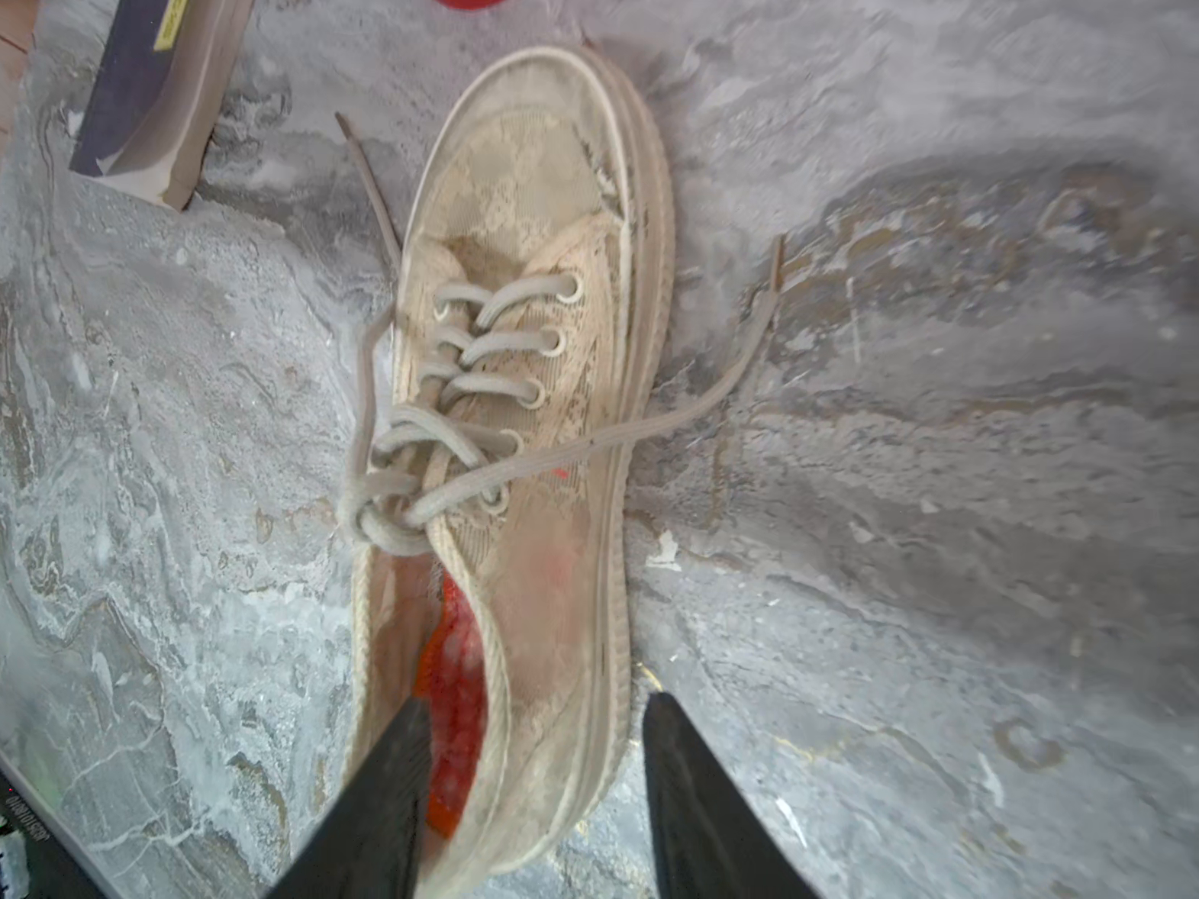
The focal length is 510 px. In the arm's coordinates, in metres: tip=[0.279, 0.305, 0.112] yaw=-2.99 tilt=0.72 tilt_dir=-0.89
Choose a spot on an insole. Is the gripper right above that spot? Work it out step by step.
Insole: pixel (456, 697)
Where the gripper would land: (654, 625)
Offset right in the picture ≈ -0.041 m
Offset up in the picture ≈ -0.010 m
Picture right, in the arm's axes = (cos(yaw), sin(yaw)) = (cos(-2.99), sin(-2.99)) = (-0.989, -0.151)
Picture up, in the arm's axes = (-sin(yaw), cos(yaw)) = (0.151, -0.989)
Move = offset right * picture right + offset up * picture up = -0.041 * (-0.989, -0.151) + (-0.010) * (0.151, -0.989) = (0.039, 0.016) m
Target = tip + move = (0.279, 0.305) + (0.039, 0.016) = (0.318, 0.321) m
Distance to move = sqrt(0.039^2 + 0.016^2) = 0.042 m
Lined up (within 0.02 m)? 0.042 >= 0.02, so no
